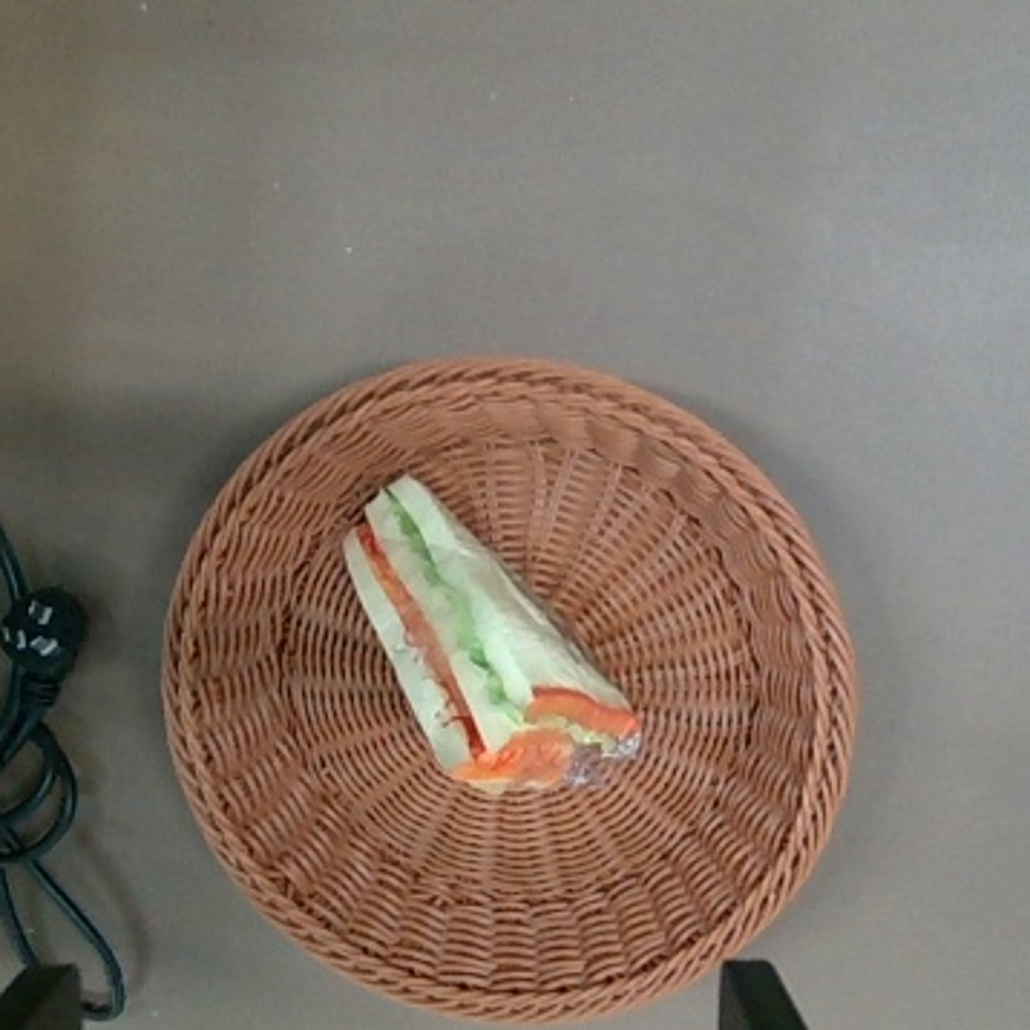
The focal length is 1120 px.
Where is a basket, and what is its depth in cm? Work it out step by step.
Pixel: (778, 691)
Opposite edges: (165, 691), (853, 691)
Span in pixels = 853 - 165 = 688 px
Actual span ≈ 29.4 cm
Distance = focal length × actual span / span in pixels = 1120 × 29.4 / 688 = 47.9 cm
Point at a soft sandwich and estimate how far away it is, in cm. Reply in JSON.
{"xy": [479, 637], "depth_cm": 43.5}
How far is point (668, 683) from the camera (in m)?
0.500
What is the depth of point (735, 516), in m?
0.461
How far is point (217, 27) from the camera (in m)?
0.495
